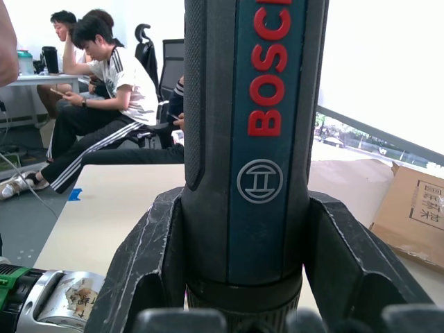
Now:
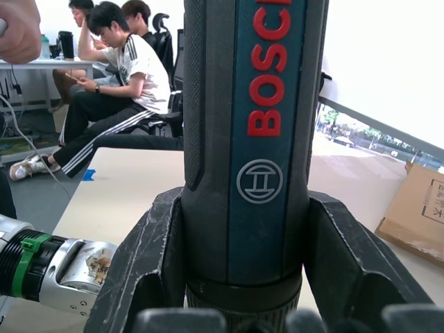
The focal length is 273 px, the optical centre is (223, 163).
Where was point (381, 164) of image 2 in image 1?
[369, 167]
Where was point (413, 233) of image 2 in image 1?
[402, 237]
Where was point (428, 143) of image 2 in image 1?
[412, 144]
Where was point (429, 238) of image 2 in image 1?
[418, 241]
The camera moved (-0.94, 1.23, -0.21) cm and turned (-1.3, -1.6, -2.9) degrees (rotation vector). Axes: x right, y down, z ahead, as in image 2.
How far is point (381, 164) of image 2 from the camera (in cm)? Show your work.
Same point in image 1: (369, 167)
Lens distortion: small
Without the rotation = (369, 167) rotated by (1.3, 1.6, 2.9) degrees = (379, 169)
Shift in y = 169 - 164 = 5 px, too small to triangulate
Depth ≈ 80.1 cm
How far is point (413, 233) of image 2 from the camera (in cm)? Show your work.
Same point in image 1: (402, 237)
Lens distortion: small
Without the rotation = (402, 237) rotated by (1.3, 1.6, 2.9) degrees = (408, 241)
Shift in y = 241 - 233 = 8 px, too small to triangulate
Depth ≈ 42.2 cm
